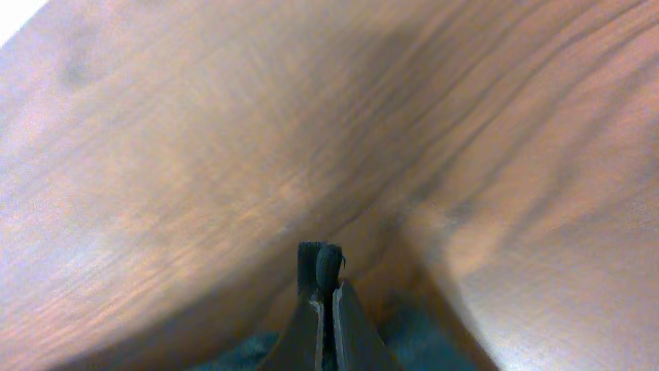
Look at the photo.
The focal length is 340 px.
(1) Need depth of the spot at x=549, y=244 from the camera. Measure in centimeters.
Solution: roughly 15.1 centimeters
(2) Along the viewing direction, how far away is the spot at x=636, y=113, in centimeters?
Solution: roughly 14.5 centimeters
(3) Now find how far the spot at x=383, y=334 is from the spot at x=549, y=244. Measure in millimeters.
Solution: roughly 90 millimeters
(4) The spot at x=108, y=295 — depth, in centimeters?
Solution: roughly 23.0 centimeters
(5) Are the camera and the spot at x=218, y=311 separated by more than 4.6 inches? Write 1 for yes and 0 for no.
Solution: 1
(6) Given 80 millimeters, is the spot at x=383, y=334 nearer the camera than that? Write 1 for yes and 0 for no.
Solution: 0
